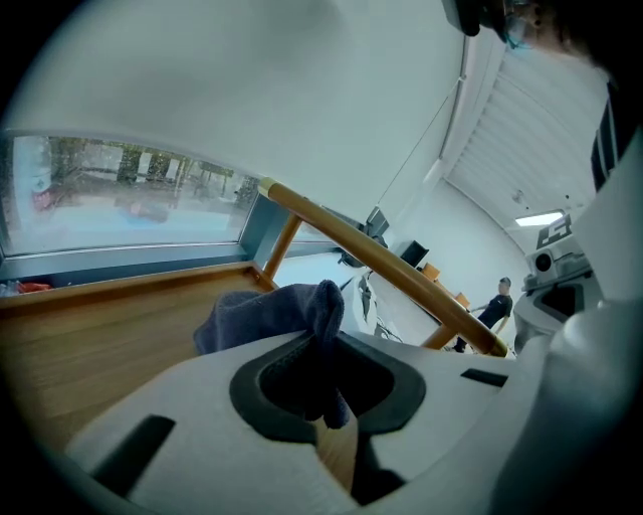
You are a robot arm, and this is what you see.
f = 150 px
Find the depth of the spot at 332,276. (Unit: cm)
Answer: 100.3
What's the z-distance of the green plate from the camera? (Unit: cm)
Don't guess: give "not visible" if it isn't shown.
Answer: not visible
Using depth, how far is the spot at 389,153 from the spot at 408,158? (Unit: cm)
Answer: 48.0
